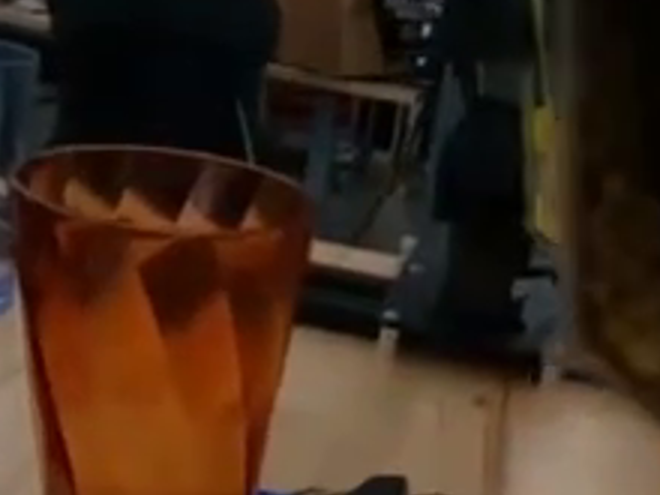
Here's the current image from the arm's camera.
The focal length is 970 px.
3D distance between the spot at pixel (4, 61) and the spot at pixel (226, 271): 0.35 meters.
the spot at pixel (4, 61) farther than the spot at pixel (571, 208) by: 0.39 meters.
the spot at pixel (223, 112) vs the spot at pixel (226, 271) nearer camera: The spot at pixel (226, 271).
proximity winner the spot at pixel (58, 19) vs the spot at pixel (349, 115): The spot at pixel (58, 19).
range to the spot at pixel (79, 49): 2.19 meters.
